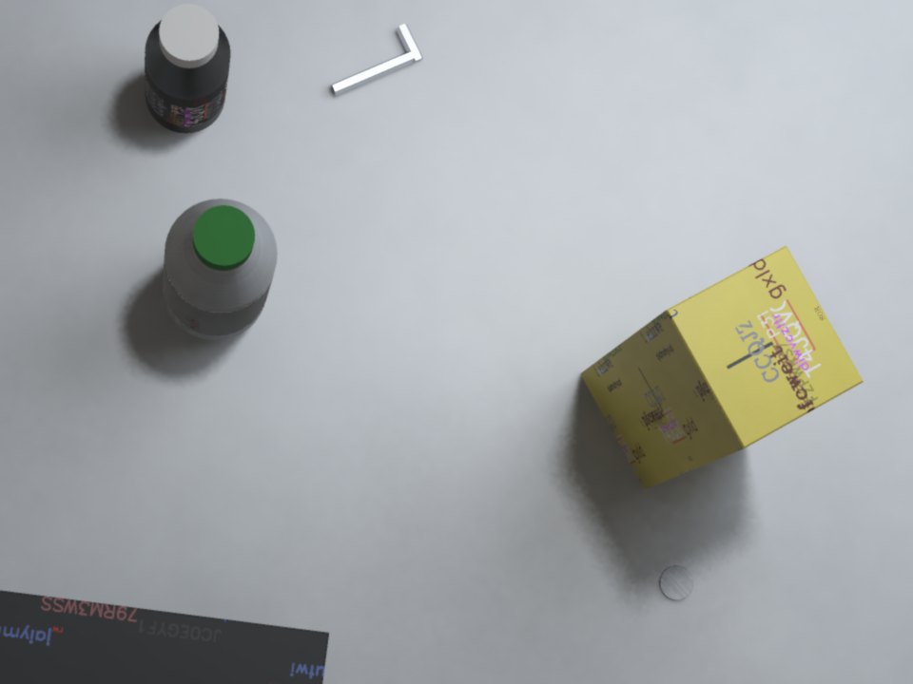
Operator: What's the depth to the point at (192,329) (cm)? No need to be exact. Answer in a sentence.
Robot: It's roughly 111cm from the lens.
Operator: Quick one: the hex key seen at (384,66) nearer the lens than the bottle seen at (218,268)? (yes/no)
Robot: no
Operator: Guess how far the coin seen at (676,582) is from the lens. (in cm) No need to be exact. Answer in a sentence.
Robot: It's roughly 115cm from the lens.
